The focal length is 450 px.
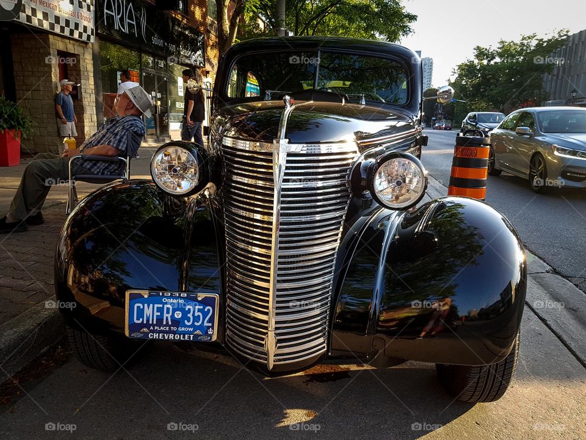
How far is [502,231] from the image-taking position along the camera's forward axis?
2.21 meters

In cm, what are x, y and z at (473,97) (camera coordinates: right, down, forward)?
(2358, -1594, 5897)

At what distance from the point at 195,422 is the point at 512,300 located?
1.60 meters

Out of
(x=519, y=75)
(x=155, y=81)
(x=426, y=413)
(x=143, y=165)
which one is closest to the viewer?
(x=426, y=413)

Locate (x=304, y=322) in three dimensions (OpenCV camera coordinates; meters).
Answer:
(0.05, 0.46, 2.03)

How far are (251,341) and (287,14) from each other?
17154 mm

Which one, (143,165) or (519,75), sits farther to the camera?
(519,75)

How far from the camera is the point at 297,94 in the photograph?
342cm

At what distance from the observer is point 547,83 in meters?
60.5

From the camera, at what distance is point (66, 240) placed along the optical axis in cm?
228

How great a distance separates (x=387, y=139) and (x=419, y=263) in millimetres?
833

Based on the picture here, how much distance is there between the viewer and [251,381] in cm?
258

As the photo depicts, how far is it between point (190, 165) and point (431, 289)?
130cm

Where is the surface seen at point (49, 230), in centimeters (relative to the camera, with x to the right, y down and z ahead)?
(-259, 11, 480)

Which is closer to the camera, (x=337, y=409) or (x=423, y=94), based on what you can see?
(x=337, y=409)

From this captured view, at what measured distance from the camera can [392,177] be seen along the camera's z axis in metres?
2.15

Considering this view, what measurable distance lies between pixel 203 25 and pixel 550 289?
19151 millimetres

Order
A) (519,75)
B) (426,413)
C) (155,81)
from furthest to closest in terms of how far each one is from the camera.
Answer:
1. (519,75)
2. (155,81)
3. (426,413)

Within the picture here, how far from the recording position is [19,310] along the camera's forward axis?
9.91ft

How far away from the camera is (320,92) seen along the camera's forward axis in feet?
11.0

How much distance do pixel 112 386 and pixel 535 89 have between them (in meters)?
56.1

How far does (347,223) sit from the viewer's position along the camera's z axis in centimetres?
224

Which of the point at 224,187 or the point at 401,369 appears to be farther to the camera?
the point at 401,369
